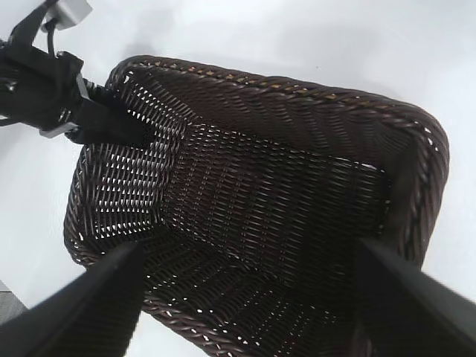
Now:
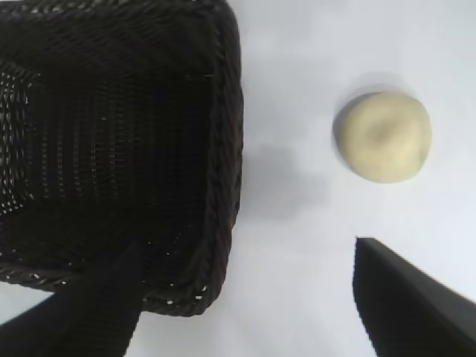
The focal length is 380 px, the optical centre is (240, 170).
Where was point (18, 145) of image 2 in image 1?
[165, 173]
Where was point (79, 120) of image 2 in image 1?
[226, 169]
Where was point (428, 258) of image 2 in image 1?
out of view
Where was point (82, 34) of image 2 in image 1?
[272, 107]
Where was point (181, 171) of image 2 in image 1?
[311, 249]
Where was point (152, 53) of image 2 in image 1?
[324, 137]
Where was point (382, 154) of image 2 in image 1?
out of view
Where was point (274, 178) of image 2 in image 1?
hidden
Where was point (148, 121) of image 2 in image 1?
[291, 190]
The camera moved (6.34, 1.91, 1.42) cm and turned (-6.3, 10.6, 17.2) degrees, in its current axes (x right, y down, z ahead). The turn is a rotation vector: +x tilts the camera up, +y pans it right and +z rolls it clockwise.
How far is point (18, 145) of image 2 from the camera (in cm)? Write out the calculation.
In image 1: (165, 173)
Lens distortion: small
Corrected for the turn = (165, 173) rotated by (6.3, -10.6, -17.2) degrees = (87, 165)
Shift in x = 87 − 18 = 69 px
Pixels from centre = 87 − 240 = -153 px
Depth = (focal length × move right − pixels from centre × move ahead) ÷ shift = (380 × 6.34 − (-153) × 1.42) ÷ 69 = (2409.2 − (-217.26)) ÷ 69 = 2626.46 ÷ 69 = 38.1 cm
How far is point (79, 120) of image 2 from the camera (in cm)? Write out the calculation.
In image 1: (226, 169)
Lens distortion: small
Corrected for the turn = (226, 169) rotated by (6.3, -10.6, -17.2) degrees = (149, 142)
Shift in x = 149 − 79 = 70 px
Pixels from centre = 149 − 240 = -91 px
Depth = (focal length × move right − pixels from centre × move ahead) ÷ shift = (380 × 6.34 − (-91) × 1.42) ÷ 70 = (2409.2 − (-129.22)) ÷ 70 = 2538.42 ÷ 70 = 36.3 cm
